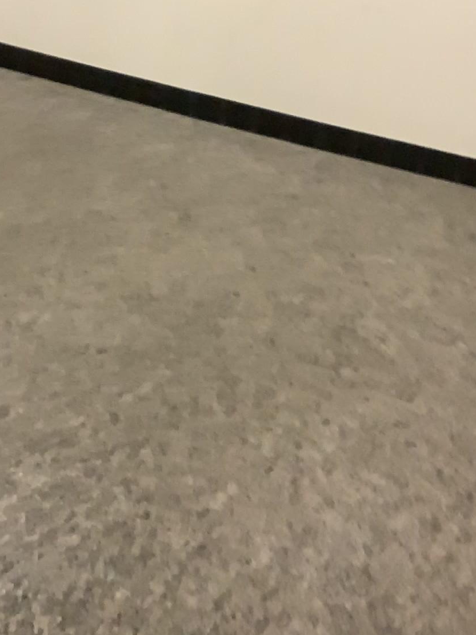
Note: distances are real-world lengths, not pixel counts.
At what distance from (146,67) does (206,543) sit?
1.43 m

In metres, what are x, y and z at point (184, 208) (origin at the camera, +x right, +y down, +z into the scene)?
(-0.15, -0.30, 2.51)

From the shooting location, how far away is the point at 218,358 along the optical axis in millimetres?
2164

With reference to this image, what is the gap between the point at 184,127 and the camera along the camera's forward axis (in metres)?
2.74

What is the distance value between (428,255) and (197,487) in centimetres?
92

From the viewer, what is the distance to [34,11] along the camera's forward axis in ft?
8.60

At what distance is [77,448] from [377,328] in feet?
2.55

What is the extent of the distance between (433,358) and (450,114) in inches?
26.8

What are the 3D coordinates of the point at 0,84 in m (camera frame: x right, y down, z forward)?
(-0.76, -0.74, 2.81)

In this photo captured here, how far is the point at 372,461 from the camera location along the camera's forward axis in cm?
201

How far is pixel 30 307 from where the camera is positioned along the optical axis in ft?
7.32

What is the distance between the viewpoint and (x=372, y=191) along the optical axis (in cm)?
259

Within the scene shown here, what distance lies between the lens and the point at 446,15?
2.23 metres

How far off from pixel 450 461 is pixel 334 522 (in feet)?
0.98

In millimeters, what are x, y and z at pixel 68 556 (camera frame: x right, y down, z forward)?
(-330, 460, 1816)

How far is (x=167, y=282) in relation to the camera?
2.32 metres

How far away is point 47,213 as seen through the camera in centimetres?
246
